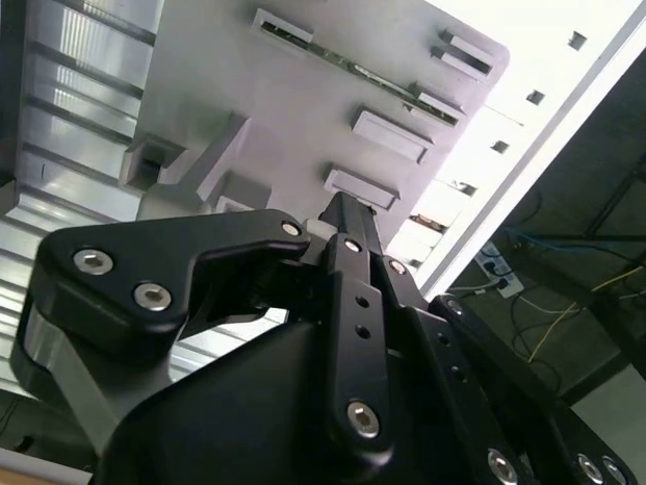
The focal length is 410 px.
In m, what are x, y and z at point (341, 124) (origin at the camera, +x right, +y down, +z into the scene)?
(0.013, -0.084, 0.294)

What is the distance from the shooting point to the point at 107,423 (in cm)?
6.4

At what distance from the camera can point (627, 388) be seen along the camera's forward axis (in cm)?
153.9

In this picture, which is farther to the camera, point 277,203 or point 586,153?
point 586,153

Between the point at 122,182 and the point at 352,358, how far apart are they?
0.857 feet

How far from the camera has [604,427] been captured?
1591mm

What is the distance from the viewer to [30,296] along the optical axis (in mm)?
74

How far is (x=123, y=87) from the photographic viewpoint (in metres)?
0.29

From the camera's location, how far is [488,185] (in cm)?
32.4

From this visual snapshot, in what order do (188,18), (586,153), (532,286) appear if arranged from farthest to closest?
(532,286) > (586,153) > (188,18)

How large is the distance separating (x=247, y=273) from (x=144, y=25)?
0.24 m

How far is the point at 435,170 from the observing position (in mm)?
311

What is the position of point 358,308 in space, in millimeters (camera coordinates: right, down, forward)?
(8, 15, 93)

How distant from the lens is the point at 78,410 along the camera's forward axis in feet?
0.23

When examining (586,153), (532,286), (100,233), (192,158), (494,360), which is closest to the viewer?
(100,233)

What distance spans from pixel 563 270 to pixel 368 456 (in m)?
1.47

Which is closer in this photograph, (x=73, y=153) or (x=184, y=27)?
(x=184, y=27)

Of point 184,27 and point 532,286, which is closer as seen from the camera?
point 184,27

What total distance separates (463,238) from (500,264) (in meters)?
1.08

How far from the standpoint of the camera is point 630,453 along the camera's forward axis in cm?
148.0

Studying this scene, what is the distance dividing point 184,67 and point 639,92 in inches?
47.36

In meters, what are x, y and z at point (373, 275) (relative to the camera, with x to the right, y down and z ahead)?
(0.016, 0.010, 0.130)
